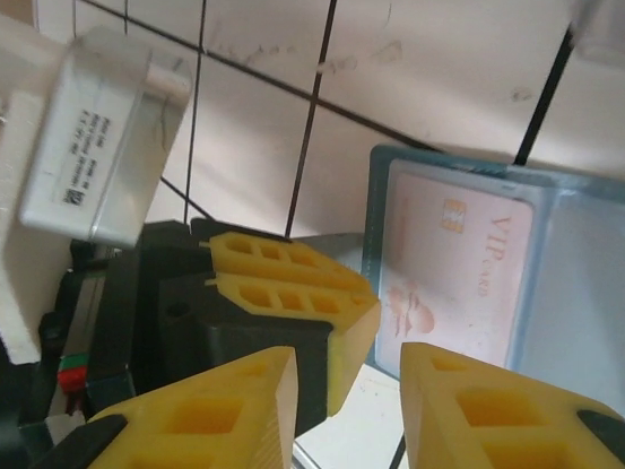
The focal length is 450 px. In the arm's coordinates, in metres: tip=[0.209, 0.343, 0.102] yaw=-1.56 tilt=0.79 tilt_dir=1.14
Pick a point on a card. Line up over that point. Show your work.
Card: at (457, 266)
Where the gripper would land: (514, 268)
Gap right in the image ≈ -0.022 m
Gap up in the image ≈ -0.003 m
Image right, in the arm's axes = (cos(yaw), sin(yaw)) = (cos(-1.56), sin(-1.56)) = (0.011, -1.000)
Image up, in the arm's axes = (-sin(yaw), cos(yaw)) = (1.000, 0.011)
Move = gap right × image right + gap up × image up = -0.022 × (0.011, -1.000) + (-0.003) × (1.000, 0.011) = (-0.003, 0.022) m
New position = tip + move = (0.209, 0.343) + (-0.003, 0.022) = (0.206, 0.365) m
Length of the move = √((-0.003)² + 0.022²) = 0.022 m
Lined up already (within 0.02 m)? 0.022 ≥ 0.02, so no
